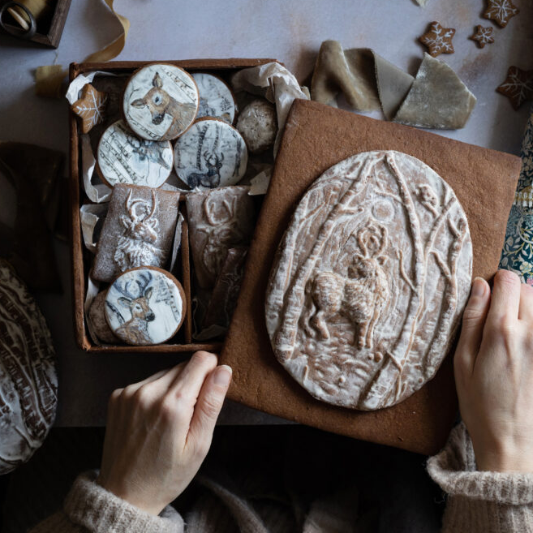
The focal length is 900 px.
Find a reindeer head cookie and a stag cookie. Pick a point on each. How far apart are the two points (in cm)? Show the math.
Reindeer head cookie: pixel (135, 230), depth: about 67.6 cm
Stag cookie: pixel (370, 280), depth: about 64.1 cm
Gap in the image plane: about 17.5 cm
Depth gap = 67.6 - 64.1 = 3.5 cm
Straight-line distance = sqrt(gap in the image plane^2 + depth gap^2) = sqrt(17.5^2 + 3.5^2) = 17.8 cm
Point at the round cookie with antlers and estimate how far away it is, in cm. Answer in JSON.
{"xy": [145, 306], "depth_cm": 66.3}
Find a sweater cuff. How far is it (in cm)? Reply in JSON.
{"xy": [499, 483], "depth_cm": 61.9}
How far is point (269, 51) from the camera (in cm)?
76.2
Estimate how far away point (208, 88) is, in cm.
70.6
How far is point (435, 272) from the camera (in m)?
0.65
